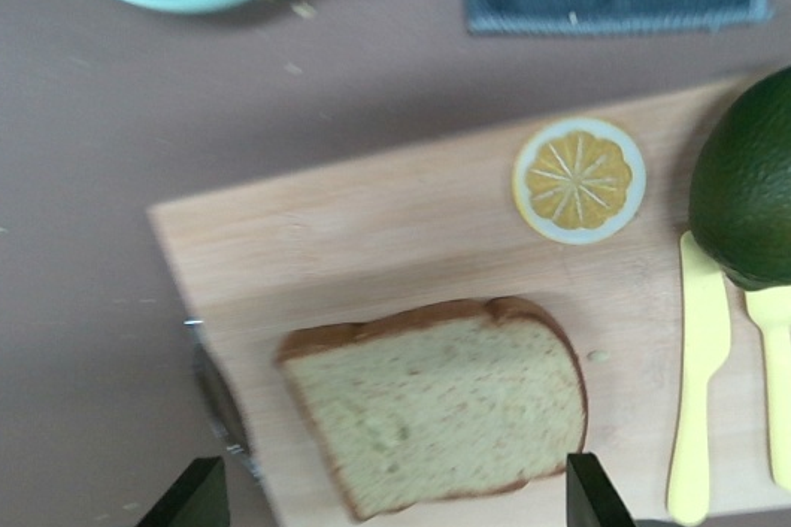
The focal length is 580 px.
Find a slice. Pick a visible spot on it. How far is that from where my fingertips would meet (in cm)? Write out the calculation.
Where the fingertips would meet: pixel (398, 463), depth ≈ 16.4 cm
Slice: pixel (444, 400), depth ≈ 29.0 cm
Ahead = object depth - fingertip depth = 29.0 - 16.4 = 12.6 cm
Right of the fingertips ≈ 1.5 cm
Down from the fingertips ≈ 1.4 cm
Straight-line distance = √(ahead² + right² + down²) = √(12.6² + 1.5² + 1.4²) = 12.8 cm
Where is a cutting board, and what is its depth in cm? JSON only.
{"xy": [375, 236], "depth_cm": 27.8}
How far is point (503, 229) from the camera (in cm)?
27.2
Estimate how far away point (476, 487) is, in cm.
30.9
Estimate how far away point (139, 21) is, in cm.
25.9
